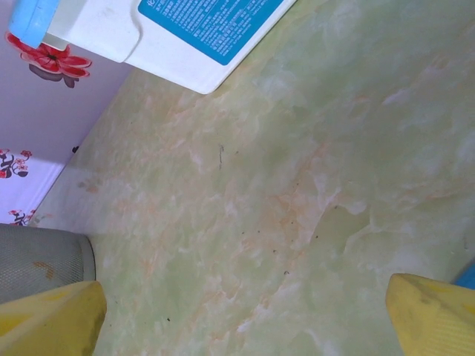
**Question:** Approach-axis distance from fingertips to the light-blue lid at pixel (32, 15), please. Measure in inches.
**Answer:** 5.9

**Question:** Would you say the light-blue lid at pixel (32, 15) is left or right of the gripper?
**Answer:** left

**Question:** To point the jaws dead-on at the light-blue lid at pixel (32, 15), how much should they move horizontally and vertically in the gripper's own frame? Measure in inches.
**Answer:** 5.5 left, 3.6 up

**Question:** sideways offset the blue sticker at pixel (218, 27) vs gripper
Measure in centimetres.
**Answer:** 2.1 left

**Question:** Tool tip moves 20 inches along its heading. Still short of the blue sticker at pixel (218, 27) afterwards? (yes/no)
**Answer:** No

